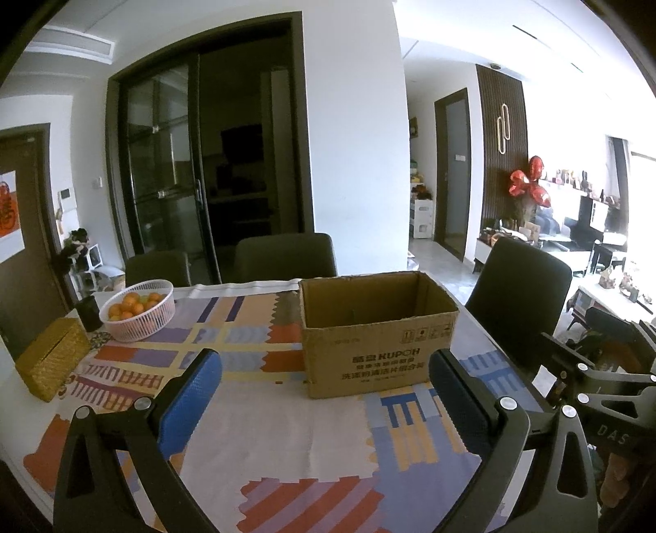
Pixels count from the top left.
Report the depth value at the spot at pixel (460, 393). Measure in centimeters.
8cm

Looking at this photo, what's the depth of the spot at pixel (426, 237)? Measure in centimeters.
363cm

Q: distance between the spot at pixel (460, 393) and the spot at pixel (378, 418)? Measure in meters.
0.32m

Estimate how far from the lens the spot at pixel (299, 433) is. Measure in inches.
13in

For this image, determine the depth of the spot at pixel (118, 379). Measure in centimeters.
39cm

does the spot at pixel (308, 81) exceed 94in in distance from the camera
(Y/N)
N

